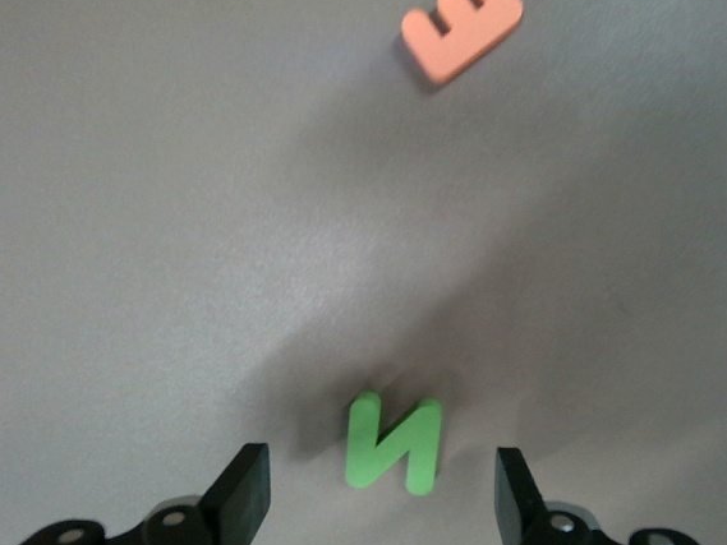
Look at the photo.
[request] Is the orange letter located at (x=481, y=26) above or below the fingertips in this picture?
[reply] above
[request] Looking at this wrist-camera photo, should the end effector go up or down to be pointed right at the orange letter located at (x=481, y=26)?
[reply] up
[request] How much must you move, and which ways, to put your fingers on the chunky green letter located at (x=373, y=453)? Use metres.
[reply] left 0.003, up 0.009, back 0.000
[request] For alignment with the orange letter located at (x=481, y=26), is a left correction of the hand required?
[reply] no
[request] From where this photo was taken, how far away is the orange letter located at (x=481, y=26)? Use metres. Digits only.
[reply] 0.139
